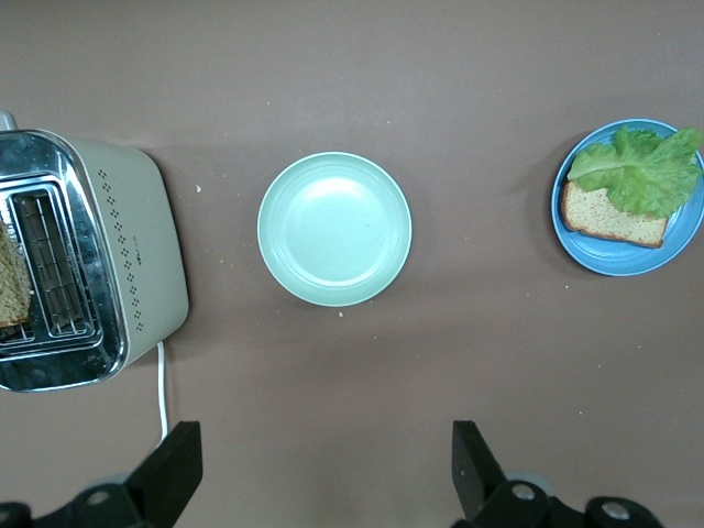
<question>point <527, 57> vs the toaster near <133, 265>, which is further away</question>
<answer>Point <527, 57>.</answer>
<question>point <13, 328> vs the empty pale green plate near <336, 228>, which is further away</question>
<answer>The empty pale green plate near <336, 228>.</answer>
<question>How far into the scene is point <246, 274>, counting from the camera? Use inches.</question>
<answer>About 22.8 in.</answer>
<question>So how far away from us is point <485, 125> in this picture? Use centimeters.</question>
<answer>About 54.4 cm.</answer>
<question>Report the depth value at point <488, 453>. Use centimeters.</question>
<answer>About 12.4 cm.</answer>
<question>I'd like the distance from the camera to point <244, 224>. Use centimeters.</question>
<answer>About 56.9 cm.</answer>
